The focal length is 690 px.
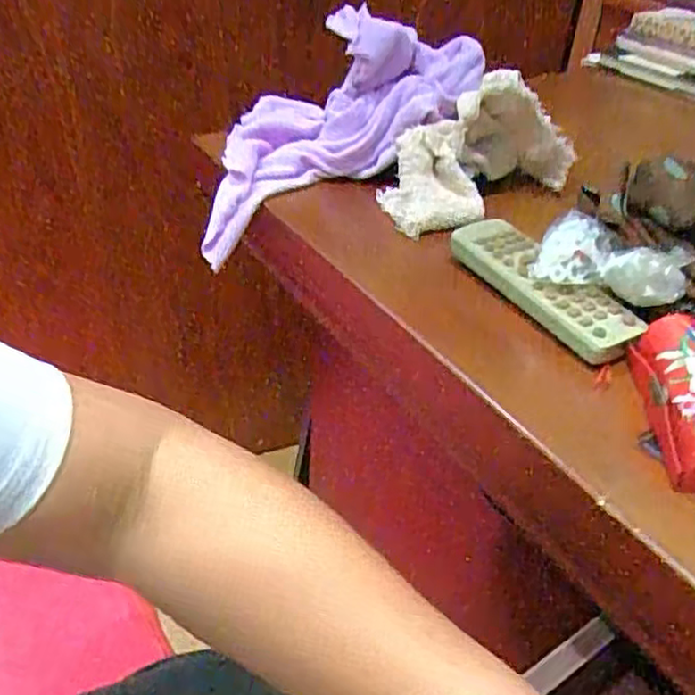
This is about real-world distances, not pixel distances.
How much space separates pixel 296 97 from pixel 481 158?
167 millimetres

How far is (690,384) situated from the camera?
0.295 m

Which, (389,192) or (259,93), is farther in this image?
(259,93)

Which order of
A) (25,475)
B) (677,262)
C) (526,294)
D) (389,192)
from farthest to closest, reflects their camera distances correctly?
(389,192), (526,294), (677,262), (25,475)

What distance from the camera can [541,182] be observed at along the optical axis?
498 mm

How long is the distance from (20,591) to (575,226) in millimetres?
961

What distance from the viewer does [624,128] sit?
29.40 inches

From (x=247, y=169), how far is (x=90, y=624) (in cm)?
79.4

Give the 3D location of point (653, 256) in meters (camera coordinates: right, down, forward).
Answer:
(0.153, -0.045, 0.343)

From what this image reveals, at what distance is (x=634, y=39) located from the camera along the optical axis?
72.9 centimetres

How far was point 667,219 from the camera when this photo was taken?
350mm

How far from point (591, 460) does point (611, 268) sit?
0.113 metres

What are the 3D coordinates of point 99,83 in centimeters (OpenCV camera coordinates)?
(-18.8, -20.1, 53.0)

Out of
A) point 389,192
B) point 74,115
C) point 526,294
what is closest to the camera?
point 526,294

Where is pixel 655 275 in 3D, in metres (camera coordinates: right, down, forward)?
(0.152, -0.036, 0.339)

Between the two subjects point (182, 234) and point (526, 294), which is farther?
point (182, 234)

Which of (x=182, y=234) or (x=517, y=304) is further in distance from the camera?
(x=182, y=234)

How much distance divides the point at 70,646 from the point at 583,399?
3.032ft

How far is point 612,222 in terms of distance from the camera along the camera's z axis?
36.4cm

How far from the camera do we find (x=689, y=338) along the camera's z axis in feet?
1.031

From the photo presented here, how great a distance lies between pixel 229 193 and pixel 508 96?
0.195 m

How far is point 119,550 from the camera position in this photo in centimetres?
29.4

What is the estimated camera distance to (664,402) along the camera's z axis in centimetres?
30.0
